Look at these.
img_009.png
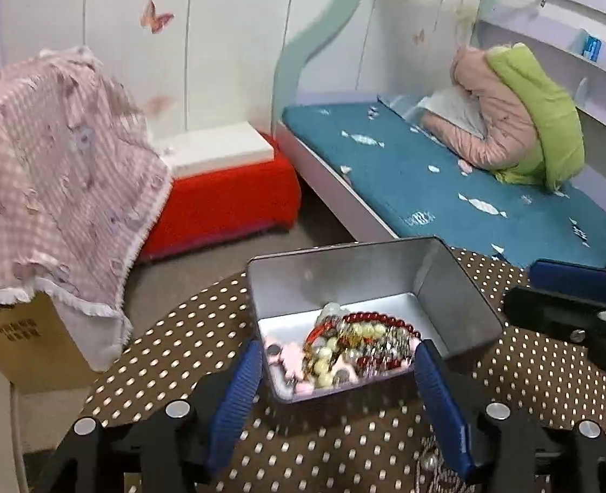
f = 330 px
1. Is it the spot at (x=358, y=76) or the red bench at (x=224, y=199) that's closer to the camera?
Closer: the red bench at (x=224, y=199)
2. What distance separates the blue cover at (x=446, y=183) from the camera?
The camera is 40.1in from the blue cover at (x=446, y=183).
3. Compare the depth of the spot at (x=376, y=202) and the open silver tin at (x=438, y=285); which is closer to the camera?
It looks like the open silver tin at (x=438, y=285) is nearer.
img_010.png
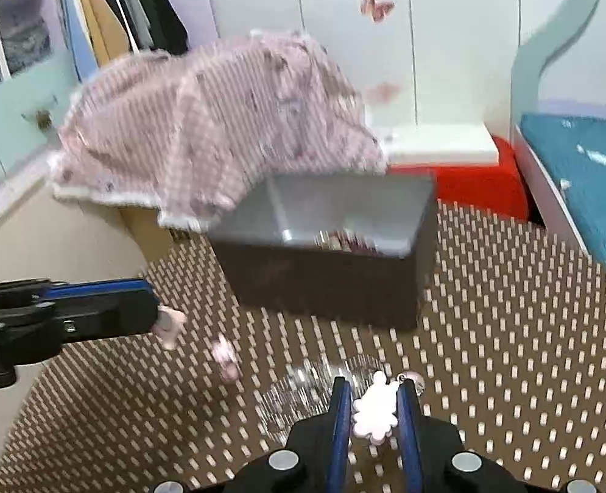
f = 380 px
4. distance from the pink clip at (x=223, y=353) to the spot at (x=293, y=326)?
Just about 2.1in.
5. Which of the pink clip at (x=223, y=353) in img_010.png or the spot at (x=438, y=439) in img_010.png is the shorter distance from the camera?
The spot at (x=438, y=439) in img_010.png is closer to the camera.
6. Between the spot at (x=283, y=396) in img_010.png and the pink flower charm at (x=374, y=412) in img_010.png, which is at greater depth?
The spot at (x=283, y=396) in img_010.png.
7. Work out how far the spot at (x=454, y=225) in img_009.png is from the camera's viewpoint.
The spot at (x=454, y=225) in img_009.png sits about 33.2in away.
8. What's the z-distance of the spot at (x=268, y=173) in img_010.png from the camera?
12.4in from the camera.
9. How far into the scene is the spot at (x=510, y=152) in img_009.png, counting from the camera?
About 40.0in.
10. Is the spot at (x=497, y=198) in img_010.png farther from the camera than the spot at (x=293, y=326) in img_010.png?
yes
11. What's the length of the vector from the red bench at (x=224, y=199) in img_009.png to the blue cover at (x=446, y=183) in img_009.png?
29.9in
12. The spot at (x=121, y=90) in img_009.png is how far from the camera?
32.6in or so.
